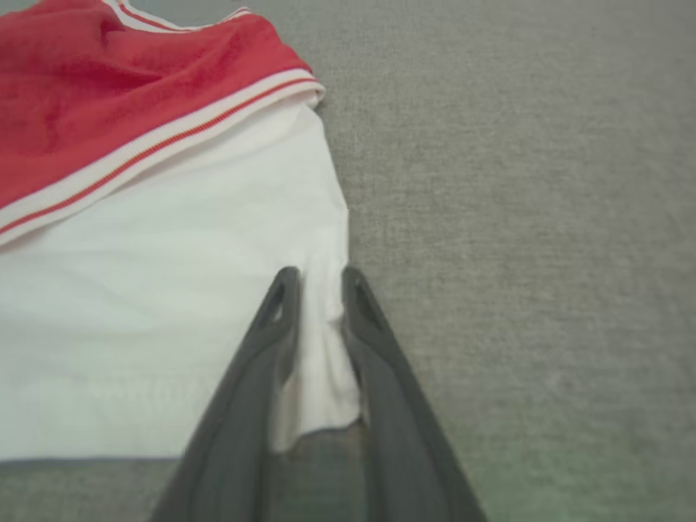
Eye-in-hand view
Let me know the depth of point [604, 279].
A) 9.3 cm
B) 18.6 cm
A
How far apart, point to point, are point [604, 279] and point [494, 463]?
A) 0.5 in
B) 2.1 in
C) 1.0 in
B
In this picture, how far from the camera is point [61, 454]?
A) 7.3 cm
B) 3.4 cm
A
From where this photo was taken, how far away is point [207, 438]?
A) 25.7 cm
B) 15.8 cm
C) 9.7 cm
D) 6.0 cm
D
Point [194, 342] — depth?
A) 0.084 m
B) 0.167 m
A
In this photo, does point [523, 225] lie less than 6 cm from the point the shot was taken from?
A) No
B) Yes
A
